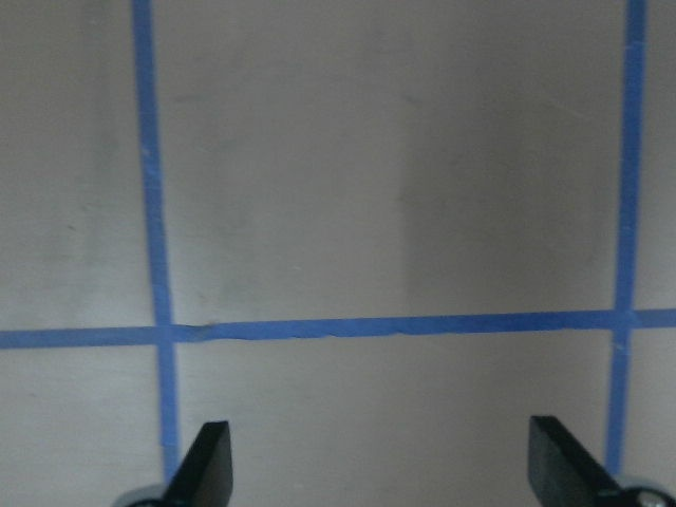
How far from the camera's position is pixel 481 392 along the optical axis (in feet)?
0.858

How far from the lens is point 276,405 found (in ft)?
0.865

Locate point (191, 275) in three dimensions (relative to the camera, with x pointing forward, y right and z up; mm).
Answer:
(255, -77, -11)

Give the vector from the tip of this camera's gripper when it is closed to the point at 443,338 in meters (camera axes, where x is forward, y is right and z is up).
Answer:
(0.098, 0.042, 0.013)

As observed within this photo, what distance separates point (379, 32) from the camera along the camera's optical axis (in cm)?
23.8

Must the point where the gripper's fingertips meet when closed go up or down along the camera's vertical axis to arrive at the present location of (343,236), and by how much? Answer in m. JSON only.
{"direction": "up", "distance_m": 0.067}

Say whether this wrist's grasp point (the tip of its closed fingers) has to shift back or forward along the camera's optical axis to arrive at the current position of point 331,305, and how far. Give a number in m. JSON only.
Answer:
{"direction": "forward", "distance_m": 0.096}

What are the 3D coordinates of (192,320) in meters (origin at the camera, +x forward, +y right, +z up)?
(0.258, -0.077, -0.035)

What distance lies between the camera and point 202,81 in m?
0.242

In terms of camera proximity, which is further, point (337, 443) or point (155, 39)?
point (337, 443)

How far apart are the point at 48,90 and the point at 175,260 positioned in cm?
10.5

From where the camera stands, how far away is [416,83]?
9.50 inches

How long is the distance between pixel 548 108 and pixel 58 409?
300 millimetres

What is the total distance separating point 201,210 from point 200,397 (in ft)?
0.329

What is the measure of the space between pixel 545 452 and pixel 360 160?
0.159 meters

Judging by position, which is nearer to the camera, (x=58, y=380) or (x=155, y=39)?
(x=155, y=39)

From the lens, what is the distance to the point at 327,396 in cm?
26.3

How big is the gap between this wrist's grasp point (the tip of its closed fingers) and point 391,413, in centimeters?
10.8

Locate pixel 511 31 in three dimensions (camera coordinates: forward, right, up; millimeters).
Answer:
(238, 83, 108)

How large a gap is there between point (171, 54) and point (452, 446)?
24.9 centimetres

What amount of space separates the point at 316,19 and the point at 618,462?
0.281m

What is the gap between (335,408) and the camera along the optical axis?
0.865 ft

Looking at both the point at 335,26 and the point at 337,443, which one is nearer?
the point at 335,26

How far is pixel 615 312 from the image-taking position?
0.838 ft

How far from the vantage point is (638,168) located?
0.806 feet
